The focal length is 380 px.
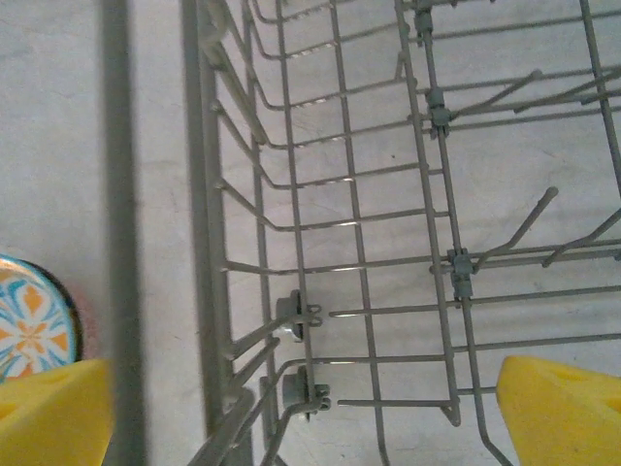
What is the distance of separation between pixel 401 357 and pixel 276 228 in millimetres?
129

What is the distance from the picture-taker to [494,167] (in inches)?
11.13

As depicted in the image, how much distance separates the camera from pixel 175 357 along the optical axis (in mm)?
286

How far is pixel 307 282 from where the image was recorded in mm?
285

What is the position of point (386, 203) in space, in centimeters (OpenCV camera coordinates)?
(6.2, -2.3, 28.7)

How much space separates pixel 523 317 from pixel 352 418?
0.460 ft

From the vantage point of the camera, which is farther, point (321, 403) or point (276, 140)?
point (276, 140)

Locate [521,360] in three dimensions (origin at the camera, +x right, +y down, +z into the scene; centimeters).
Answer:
(4.9, 2.8, 8.5)

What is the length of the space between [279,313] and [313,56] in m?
0.206

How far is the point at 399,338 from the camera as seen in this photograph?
0.895 feet

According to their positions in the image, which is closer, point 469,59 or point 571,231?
point 571,231

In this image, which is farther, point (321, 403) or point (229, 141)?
point (229, 141)

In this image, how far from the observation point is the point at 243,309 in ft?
0.940

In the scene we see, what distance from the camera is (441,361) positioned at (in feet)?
0.881

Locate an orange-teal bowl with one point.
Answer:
[34,320]

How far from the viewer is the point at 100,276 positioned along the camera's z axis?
300 mm

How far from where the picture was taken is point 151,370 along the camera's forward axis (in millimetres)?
286

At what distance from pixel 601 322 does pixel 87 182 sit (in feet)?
1.319
